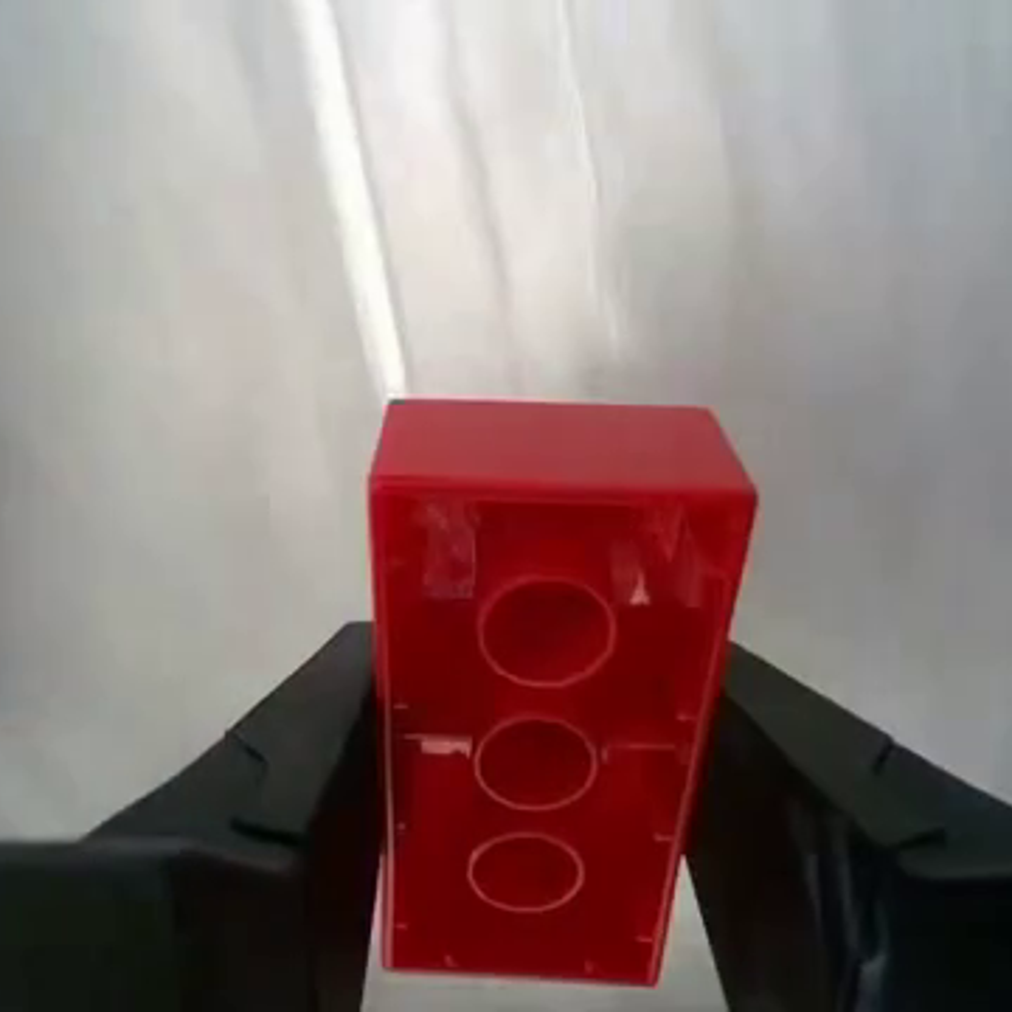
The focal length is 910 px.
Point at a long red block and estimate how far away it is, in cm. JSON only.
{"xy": [558, 510], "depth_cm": 7.4}
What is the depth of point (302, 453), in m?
0.167
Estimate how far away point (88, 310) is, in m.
0.173
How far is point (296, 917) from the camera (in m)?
0.062
